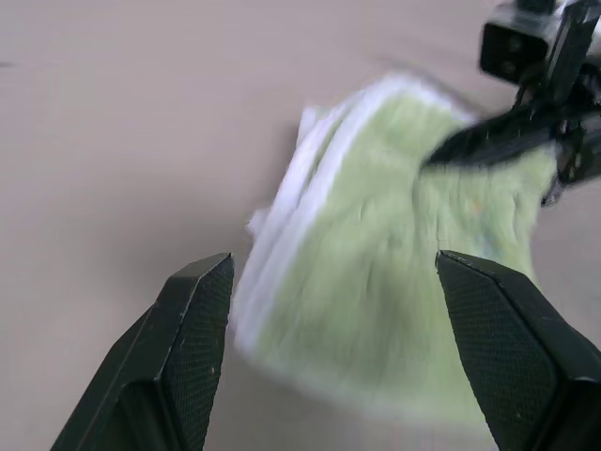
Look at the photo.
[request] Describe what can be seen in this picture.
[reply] A blurry, crumpled piece of cloth lies on a plain, pale surface. Two dark gripper fingers reach in from the bottom of the view. At the upper right, a black mechanical device, possibly another gripper, is touching or hovering over the cloth.
[request] What's the depth to point (x=286, y=347)?
[reply] Seen from the camera, point (x=286, y=347) lies at a depth of 115 mm.
[request] is the towel at (x=395, y=272) behind point (x=171, y=373) depth-wise
[reply] Yes.
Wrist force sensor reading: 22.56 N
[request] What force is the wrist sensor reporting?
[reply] 22.56 N
[request] Which has the larger depth value, point (x=453, y=167) or point (x=191, y=395)?
[reply] Measured from the camera, the farther of point (x=453, y=167) and point (x=191, y=395) is point (x=453, y=167).
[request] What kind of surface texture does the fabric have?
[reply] Wrinkled and soft-looking
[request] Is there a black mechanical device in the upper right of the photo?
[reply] Yes, a black mechanical device is in the upper right.
